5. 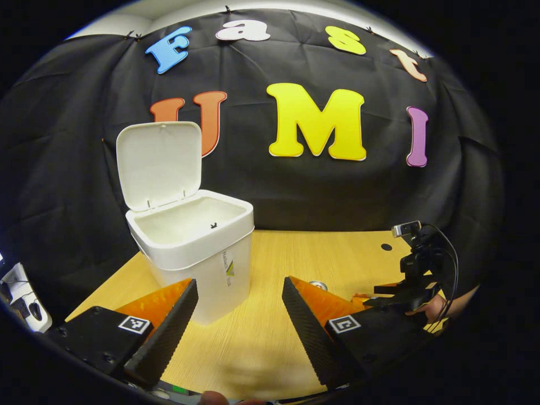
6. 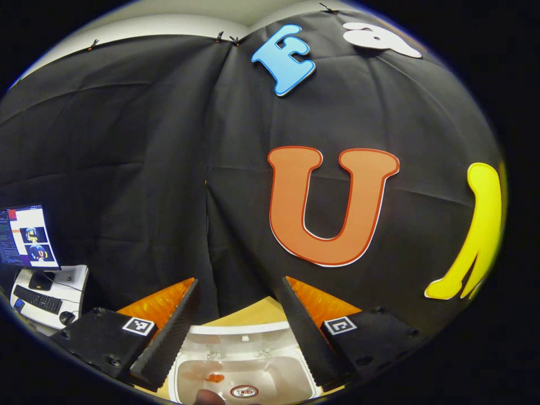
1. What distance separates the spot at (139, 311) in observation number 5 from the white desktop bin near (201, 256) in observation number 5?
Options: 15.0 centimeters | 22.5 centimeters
15.0 centimeters
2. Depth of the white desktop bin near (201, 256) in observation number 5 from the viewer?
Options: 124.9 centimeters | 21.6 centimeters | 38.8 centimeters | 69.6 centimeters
21.6 centimeters
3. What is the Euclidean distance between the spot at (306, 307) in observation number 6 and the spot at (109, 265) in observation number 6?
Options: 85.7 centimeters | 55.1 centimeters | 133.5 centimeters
85.7 centimeters
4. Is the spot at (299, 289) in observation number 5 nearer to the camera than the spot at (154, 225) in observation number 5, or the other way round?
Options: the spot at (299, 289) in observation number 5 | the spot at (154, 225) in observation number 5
the spot at (299, 289) in observation number 5
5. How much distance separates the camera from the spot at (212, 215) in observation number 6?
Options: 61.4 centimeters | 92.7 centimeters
61.4 centimeters
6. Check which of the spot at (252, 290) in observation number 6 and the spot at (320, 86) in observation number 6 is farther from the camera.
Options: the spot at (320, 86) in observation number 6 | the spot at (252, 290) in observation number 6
the spot at (252, 290) in observation number 6
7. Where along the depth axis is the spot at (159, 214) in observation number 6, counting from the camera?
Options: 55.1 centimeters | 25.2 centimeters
55.1 centimeters
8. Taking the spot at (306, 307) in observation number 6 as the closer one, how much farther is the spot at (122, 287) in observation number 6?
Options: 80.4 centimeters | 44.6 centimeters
44.6 centimeters
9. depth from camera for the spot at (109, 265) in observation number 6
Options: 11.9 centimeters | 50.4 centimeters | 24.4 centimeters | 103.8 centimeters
50.4 centimeters
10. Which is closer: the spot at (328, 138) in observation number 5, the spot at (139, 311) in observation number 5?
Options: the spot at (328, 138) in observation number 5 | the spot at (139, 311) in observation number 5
the spot at (139, 311) in observation number 5
